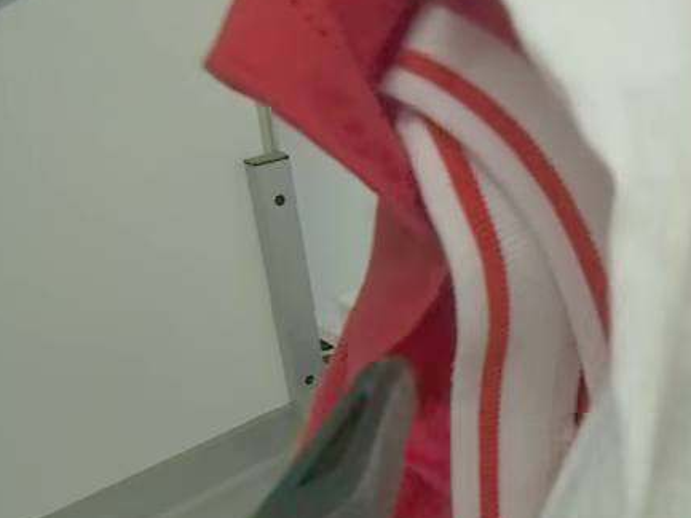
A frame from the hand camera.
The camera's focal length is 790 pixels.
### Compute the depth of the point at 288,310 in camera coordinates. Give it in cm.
It's 91.8cm away.

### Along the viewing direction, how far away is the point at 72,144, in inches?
30.5in.

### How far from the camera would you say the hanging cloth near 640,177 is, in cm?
It's roughly 9.5cm from the lens.

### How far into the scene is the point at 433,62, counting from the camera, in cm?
About 12.1cm.

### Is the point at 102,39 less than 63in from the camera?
Yep

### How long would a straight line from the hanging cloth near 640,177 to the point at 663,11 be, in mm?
Somewhere around 23mm.

